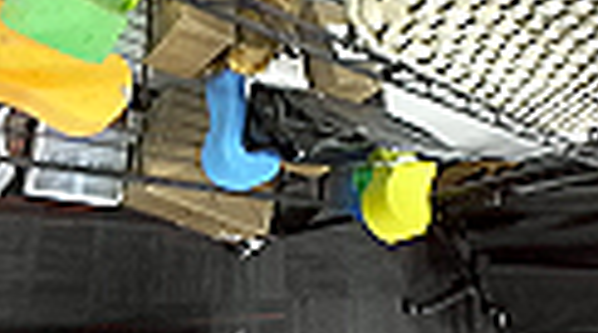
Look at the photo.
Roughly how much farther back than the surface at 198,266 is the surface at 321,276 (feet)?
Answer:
Around 1.0 ft, I think.
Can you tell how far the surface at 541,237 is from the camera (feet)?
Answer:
Roughly 5.0 ft.
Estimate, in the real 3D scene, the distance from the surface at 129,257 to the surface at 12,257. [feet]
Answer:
~0.9 ft
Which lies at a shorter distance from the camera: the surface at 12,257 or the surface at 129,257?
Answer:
It looks like the surface at 12,257 is nearer.
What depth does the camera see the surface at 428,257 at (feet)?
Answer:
The surface at 428,257 sits about 6.9 ft away.
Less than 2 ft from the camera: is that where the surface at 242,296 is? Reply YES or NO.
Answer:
NO
